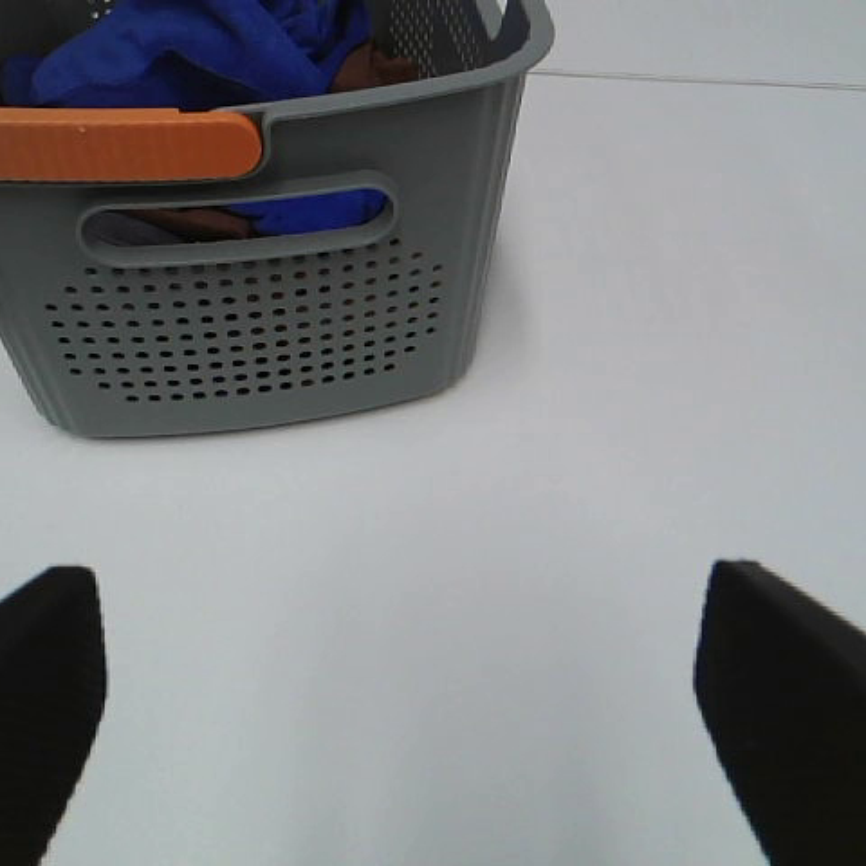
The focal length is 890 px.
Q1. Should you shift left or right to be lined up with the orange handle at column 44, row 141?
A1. left

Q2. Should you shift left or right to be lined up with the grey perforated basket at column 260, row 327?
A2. left

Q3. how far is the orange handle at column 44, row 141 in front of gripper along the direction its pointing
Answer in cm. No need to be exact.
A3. 21 cm

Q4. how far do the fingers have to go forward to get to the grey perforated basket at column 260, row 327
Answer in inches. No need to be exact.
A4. 11 in

